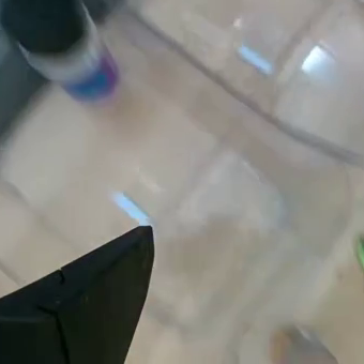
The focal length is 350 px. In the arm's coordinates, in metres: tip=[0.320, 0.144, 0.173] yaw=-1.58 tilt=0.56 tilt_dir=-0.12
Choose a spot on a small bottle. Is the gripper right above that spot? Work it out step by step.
Small bottle: pixel (59, 36)
Where the gripper would land: (224, 243)
Gap right in the picture ≈ -0.100 m
Gap up in the picture ≈ 0.111 m
Picture right, in the arm's axes = (cos(yaw), sin(yaw)) = (cos(-1.58), sin(-1.58)) = (-0.009, -1.000)
Picture up, in the arm's axes = (-sin(yaw), cos(yaw)) = (1.000, -0.009)
Move = gap right × picture right + gap up × picture up = -0.100 × (-0.009, -1.000) + 0.111 × (1.000, -0.009) = (0.112, 0.099) m
New position = tip + move = (0.320, 0.144) + (0.112, 0.099) = (0.432, 0.243) m
Length of the move = √(0.112² + 0.099²) = 0.149 m
Lined up (within 0.02 m)? 0.149 ≥ 0.02, so no
